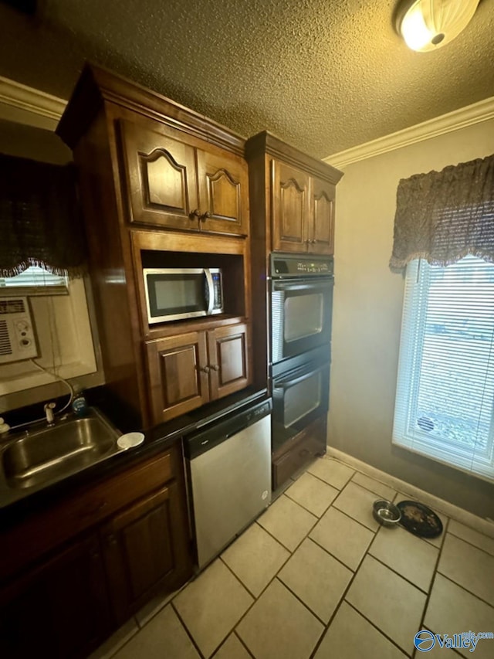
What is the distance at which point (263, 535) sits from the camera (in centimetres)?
161

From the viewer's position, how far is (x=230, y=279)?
158 cm

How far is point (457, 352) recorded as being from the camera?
158cm

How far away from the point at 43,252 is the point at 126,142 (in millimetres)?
673

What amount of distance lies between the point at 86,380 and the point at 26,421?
0.31 meters

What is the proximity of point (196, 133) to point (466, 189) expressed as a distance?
147cm

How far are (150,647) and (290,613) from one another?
0.64m

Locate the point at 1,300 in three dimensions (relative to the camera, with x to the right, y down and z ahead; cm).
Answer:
(-115, -14, 120)

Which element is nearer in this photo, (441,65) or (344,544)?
(441,65)

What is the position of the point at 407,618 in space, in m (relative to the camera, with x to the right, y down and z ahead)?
(0.75, 1.35, 1.20)

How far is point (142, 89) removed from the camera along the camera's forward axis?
96cm

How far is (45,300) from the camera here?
1318 millimetres

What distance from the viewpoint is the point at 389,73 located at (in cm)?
113

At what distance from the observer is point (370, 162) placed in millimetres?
1766

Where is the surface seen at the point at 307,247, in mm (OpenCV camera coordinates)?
(405, -547, 1714)

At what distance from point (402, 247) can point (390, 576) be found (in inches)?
74.5

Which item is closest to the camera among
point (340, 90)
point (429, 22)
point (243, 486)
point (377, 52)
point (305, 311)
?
point (429, 22)

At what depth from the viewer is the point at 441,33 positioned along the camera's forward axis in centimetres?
90

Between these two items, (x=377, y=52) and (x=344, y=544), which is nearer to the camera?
(x=377, y=52)

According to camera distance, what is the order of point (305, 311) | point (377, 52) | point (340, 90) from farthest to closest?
point (305, 311) > point (340, 90) > point (377, 52)

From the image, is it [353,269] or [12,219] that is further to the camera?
[353,269]

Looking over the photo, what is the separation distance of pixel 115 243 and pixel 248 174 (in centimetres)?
85

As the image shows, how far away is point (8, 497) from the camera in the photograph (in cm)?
82
